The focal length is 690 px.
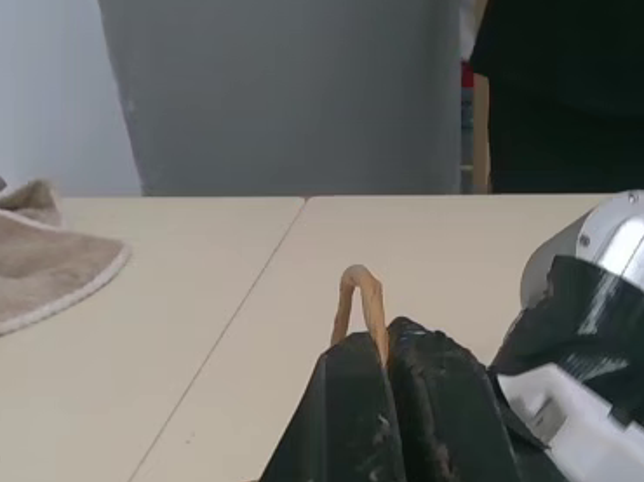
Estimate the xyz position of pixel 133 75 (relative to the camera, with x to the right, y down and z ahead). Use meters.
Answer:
(-0.270, -0.236, 1.013)

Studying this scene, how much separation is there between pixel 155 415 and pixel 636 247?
0.328m

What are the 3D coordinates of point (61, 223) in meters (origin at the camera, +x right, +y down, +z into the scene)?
(-0.280, -0.018, 0.752)

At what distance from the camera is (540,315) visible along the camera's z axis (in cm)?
23.4

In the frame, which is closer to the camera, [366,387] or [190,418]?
[366,387]

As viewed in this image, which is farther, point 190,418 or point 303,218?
point 303,218

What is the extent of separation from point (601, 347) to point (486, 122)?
2.963ft

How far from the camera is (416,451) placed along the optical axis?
6.5 centimetres

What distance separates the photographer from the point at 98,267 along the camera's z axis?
2.126 feet

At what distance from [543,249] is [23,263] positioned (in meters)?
0.544

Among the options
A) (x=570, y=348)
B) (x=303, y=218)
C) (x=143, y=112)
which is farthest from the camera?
(x=143, y=112)

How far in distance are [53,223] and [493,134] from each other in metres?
0.630

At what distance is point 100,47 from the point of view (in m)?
0.979

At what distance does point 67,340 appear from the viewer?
0.551m

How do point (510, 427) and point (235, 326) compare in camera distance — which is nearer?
point (510, 427)

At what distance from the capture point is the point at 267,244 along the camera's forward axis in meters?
0.664

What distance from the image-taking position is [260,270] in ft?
2.029

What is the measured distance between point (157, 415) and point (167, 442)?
3.2 cm

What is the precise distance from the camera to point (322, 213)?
70.5 cm

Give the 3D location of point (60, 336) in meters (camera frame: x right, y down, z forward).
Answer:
(-0.211, 0.078, 0.555)

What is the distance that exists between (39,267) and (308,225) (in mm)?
263

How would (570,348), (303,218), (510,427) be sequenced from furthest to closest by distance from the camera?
(303,218) → (570,348) → (510,427)

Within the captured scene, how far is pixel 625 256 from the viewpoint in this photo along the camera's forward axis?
23.8 cm
